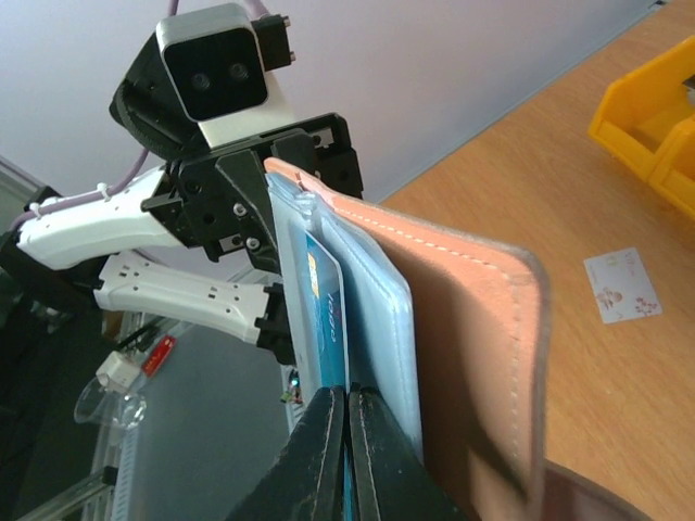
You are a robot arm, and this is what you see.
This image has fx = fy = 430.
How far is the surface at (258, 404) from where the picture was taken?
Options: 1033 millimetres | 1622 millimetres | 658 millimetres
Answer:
658 millimetres
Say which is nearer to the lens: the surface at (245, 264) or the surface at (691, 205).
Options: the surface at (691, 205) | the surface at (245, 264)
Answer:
the surface at (691, 205)
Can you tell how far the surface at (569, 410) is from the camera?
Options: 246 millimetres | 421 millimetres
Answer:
421 millimetres
